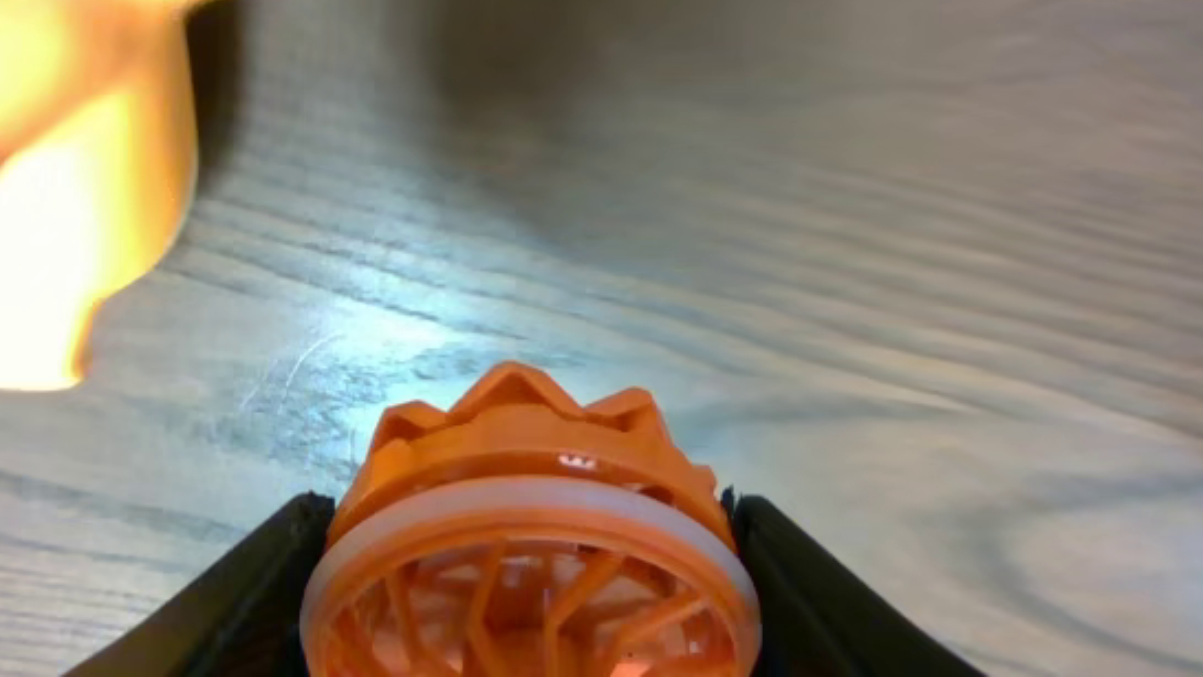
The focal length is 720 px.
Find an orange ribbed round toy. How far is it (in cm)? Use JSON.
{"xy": [532, 547], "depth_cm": 7.2}
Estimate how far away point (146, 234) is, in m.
0.14
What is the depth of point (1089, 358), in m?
0.20
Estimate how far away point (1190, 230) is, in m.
0.19
